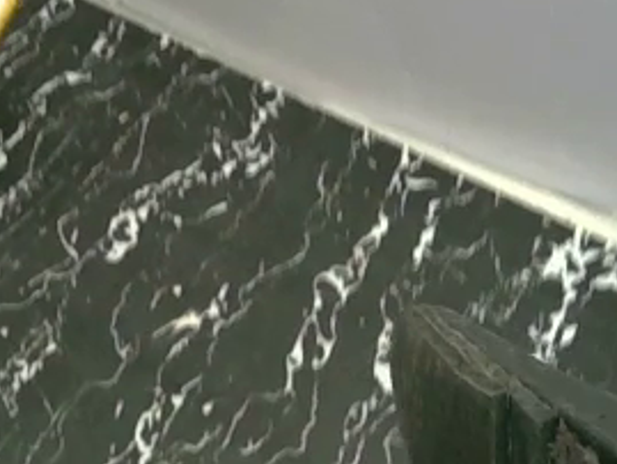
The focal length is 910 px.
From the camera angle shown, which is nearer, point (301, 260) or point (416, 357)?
point (416, 357)

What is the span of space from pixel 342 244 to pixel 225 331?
10.9cm

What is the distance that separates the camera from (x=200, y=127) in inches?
28.20

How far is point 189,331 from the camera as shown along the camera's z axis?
2.060 feet

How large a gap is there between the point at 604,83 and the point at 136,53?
1.205 ft

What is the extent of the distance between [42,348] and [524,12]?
0.394 m

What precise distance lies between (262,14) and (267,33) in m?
0.021

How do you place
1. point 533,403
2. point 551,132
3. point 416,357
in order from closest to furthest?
point 533,403
point 416,357
point 551,132

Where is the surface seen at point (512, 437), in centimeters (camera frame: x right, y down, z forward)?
(2.2, 2.2, 10.2)

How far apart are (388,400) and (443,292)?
0.091 meters

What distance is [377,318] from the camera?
644mm

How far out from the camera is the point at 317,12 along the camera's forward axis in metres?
0.694

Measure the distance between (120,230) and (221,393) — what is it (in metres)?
0.149

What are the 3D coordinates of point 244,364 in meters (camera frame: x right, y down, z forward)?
(-0.045, 0.090, 0.618)

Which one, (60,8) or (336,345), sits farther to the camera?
(60,8)

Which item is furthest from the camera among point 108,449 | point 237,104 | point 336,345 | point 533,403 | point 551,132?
point 237,104

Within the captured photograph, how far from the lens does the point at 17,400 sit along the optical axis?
23.44 inches

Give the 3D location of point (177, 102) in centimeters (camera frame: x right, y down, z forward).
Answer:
(-10.7, -10.6, 72.9)

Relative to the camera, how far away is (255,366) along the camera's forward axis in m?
0.618

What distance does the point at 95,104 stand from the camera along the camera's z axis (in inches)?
28.51

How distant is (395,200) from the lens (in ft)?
2.264

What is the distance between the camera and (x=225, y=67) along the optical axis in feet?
2.458

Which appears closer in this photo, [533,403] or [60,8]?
[533,403]
